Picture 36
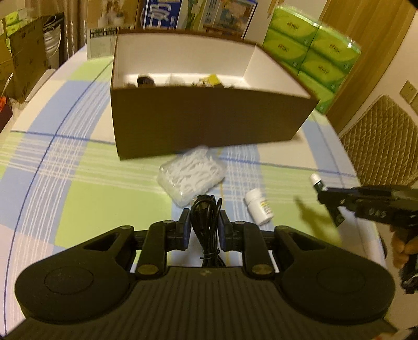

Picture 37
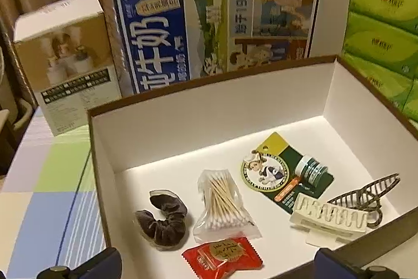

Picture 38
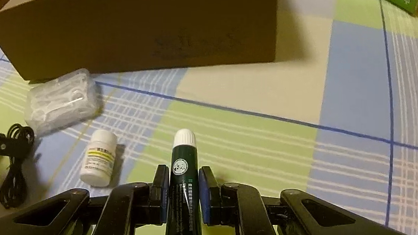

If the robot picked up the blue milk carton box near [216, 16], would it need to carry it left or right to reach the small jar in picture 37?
right

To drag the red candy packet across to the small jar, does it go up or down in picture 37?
up

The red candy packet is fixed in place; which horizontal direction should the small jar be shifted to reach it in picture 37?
left

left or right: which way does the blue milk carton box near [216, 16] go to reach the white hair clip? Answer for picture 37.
right

